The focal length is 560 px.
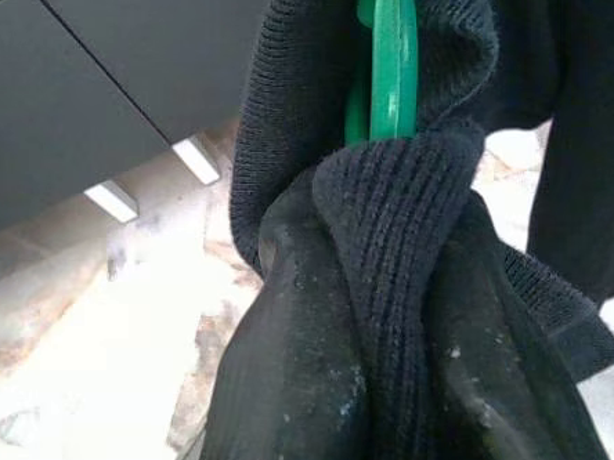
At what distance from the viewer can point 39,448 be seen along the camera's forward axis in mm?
934

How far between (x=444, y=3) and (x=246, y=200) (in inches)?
2.43

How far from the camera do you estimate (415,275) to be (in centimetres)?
6.2

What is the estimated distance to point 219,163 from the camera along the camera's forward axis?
1.04 m

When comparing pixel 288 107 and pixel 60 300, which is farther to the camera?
pixel 60 300

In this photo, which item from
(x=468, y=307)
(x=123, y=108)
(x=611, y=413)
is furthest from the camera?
(x=123, y=108)

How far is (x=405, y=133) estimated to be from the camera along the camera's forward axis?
78 mm

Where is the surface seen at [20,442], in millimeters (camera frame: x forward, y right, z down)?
(951, -476, 352)

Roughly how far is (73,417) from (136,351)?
142 millimetres

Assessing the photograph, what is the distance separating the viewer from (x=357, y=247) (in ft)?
0.21

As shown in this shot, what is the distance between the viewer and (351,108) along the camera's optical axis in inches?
4.13

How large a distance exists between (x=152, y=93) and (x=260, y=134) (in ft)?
2.35

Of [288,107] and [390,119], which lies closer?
[390,119]

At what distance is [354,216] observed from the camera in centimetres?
6.5

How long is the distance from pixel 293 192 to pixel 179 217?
0.98 meters

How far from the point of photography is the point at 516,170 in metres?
0.86

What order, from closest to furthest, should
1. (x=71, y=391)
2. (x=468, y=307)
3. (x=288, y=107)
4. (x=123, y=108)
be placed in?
(x=468, y=307)
(x=288, y=107)
(x=123, y=108)
(x=71, y=391)

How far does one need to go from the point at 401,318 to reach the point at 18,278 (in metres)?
1.22

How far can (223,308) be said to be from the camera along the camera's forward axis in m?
0.93

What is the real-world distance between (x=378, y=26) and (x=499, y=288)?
0.134 ft

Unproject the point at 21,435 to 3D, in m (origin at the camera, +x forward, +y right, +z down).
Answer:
(0.955, -0.476, 0.343)

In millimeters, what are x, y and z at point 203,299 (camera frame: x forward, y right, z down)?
(953, -175, 117)
